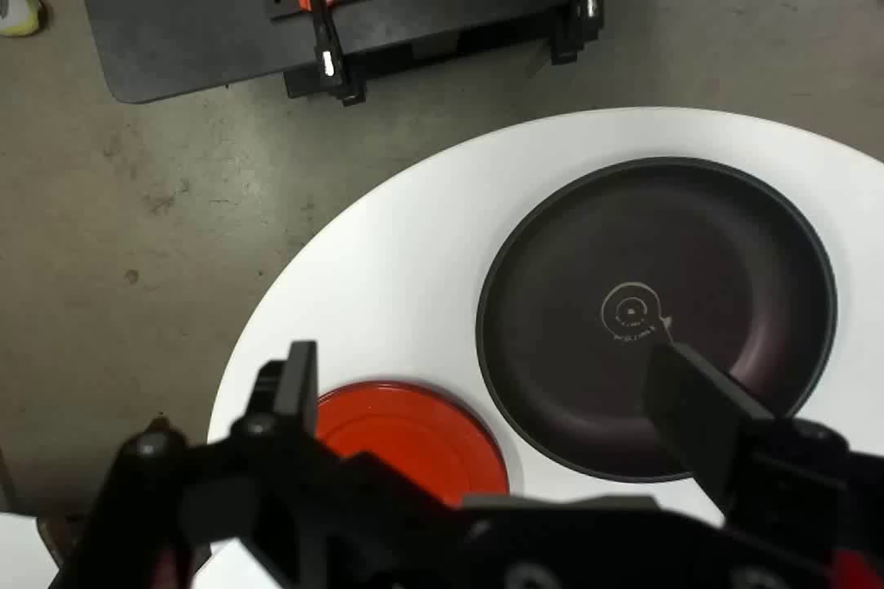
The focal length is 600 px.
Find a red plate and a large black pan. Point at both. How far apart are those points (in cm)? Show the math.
Red plate: at (393, 420), depth: about 65.2 cm
Large black pan: at (665, 252), depth: about 58.4 cm
Gap in the image plane: about 31.6 cm
Depth gap = 65.2 - 58.4 = 6.8 cm
Total distance = sqrt(gap in the image plane^2 + depth gap^2) = sqrt(31.6^2 + 6.8^2) = 32.3 cm
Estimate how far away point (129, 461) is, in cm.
10.4
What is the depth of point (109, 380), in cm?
160.7
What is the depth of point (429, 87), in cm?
130.1
